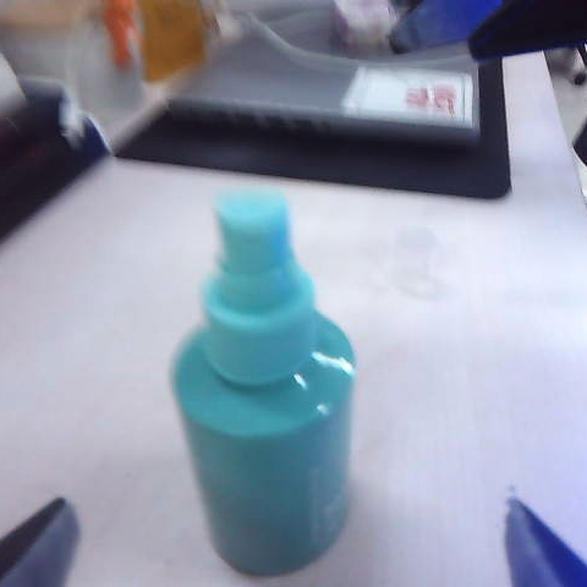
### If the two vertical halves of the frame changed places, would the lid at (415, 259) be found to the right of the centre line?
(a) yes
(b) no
b

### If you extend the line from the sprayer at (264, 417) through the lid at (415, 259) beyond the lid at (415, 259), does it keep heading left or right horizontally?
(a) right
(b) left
a

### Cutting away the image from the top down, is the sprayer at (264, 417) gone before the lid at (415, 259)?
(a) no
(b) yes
a

